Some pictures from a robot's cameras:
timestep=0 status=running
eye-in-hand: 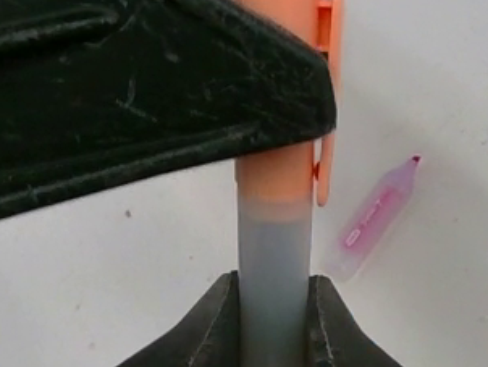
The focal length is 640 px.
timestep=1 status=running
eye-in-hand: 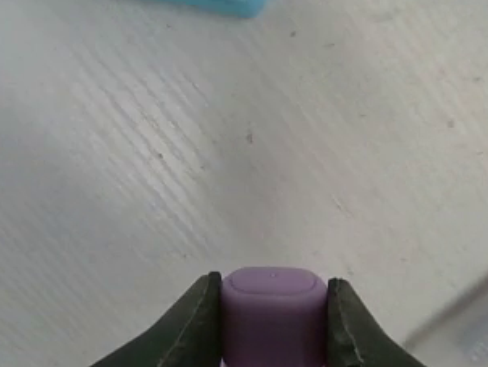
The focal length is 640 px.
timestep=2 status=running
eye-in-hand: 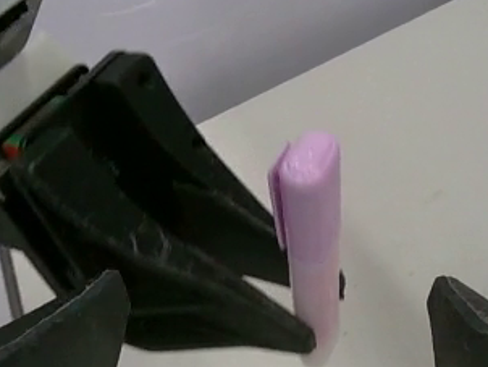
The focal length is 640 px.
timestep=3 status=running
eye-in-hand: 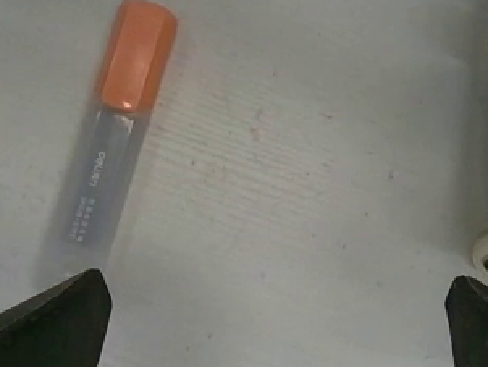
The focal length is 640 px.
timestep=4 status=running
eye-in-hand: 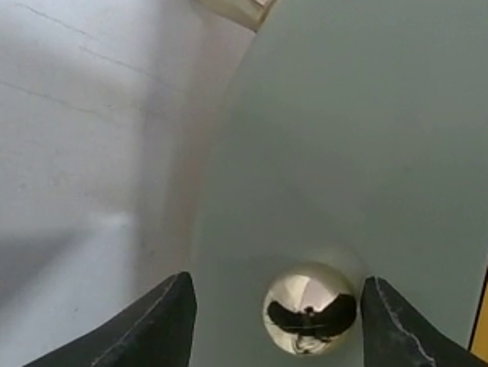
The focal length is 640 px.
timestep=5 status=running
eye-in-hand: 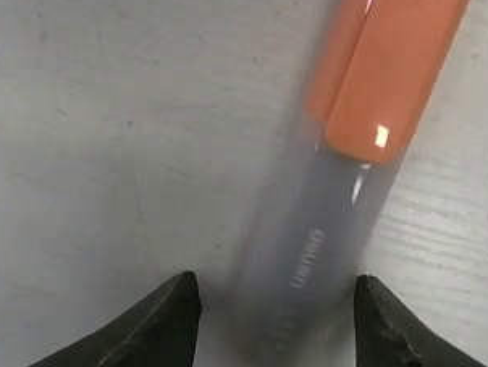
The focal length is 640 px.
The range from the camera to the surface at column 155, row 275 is fifteen centimetres.
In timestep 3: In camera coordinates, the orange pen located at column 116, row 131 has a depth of twenty-seven centimetres.
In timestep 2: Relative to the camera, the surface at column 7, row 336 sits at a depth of eleven centimetres.
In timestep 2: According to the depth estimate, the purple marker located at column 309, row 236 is twenty centimetres from the camera.
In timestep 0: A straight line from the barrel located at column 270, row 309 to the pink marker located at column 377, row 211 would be thirty-one centimetres long.
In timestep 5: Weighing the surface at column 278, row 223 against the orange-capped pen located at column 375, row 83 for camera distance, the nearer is the orange-capped pen located at column 375, row 83.
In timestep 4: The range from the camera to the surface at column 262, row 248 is sixteen centimetres.
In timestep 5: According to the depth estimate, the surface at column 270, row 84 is fourteen centimetres from the camera.
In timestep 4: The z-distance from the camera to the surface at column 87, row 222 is sixteen centimetres.
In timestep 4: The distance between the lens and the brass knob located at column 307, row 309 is fourteen centimetres.
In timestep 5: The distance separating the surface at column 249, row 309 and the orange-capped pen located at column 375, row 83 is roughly six centimetres.
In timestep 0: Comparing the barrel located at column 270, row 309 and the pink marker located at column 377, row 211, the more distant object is the pink marker.
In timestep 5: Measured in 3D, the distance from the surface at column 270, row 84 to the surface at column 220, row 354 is seven centimetres.
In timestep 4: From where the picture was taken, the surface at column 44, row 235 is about fifteen centimetres away.
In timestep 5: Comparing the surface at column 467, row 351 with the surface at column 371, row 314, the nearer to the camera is the surface at column 371, row 314.
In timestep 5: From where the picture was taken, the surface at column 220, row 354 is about fifteen centimetres away.
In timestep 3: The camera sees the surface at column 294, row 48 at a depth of twenty-eight centimetres.
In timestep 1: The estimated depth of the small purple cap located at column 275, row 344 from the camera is thirteen centimetres.
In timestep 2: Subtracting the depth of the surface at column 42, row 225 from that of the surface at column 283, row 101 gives fifty-three centimetres.
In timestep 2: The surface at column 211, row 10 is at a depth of seventy-four centimetres.
